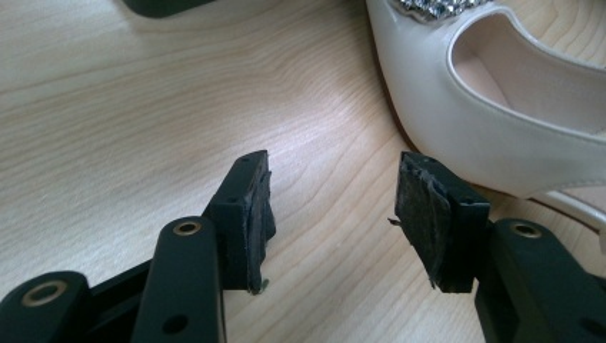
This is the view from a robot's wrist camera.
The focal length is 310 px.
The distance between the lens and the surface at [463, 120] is 13 centimetres.
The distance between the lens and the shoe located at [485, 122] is 12 centimetres.
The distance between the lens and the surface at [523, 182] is 12 centimetres.
